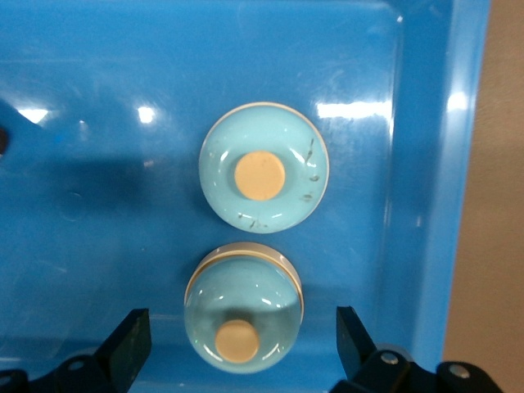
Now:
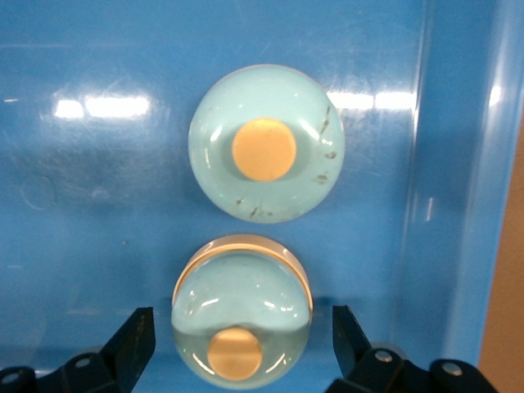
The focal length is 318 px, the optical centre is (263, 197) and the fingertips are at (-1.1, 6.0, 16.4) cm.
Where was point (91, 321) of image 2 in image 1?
[114, 316]
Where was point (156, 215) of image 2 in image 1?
[171, 225]
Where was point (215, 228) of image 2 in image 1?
[221, 236]
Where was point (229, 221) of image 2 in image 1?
[233, 230]
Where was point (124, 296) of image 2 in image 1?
[144, 295]
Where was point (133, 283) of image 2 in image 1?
[151, 283]
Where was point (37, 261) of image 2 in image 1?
[69, 264]
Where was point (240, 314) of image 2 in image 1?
[241, 309]
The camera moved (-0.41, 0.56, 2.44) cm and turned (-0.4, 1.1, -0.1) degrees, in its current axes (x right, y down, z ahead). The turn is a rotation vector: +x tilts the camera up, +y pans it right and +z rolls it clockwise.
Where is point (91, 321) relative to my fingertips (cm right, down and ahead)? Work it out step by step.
Match in image 1: (114, 316)
Lens distortion: small
Corrected for the turn = (114, 316) rotated by (0.4, -1.1, 0.1) degrees = (107, 314)
Shift in x = 107 - 91 = 16 px
Pixels from centre = 107 - 263 = -156 px
Depth = (focal length · move right - pixels from centre · move ahead) / shift = (318 · (-0.41) - (-156) · 2.44) / 16 = (-130.38 - (-380.64)) / 16 = 250.26 / 16 = 15.6 cm
Right of the camera = (x - centre x) · depth / focal length = (91 - 263) · 15.6 / 318 = -8.4 cm
Down from the camera = (y - centre y) · depth / focal length = (321 - 197) · 15.6 / 318 = 6.1 cm
From the fingertips = (right, down, depth) - fingertips = (-8.4, 6.1, 15.6) - (-1.1, 6.0, 16.4) = (-7.3, 0.1, -0.8) cm
Between the fingers? no
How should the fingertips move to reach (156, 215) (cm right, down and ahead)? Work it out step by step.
Match in image 1: (171, 225)
Lens distortion: small
Corrected for the turn = (171, 225) rotated by (0.4, -1.1, 0.1) degrees = (164, 223)
Shift in x = 164 - 156 = 8 px, too small to triangulate
Estimated depth ≈ 14.9 cm
Right of the camera = (x - centre x) · depth / focal length = (156 - 263) · 14.9 / 318 = -5.0 cm
Down from the camera = (y - centre y) · depth / focal length = (215 - 197) · 14.9 / 318 = 0.8 cm
From the fingertips = (right, down, depth) - fingertips = (-5.0, 0.8, 14.9) - (-1.1, 6.0, 16.4) = (-3.9, -5.2, -1.5) cm
Between the fingers? no
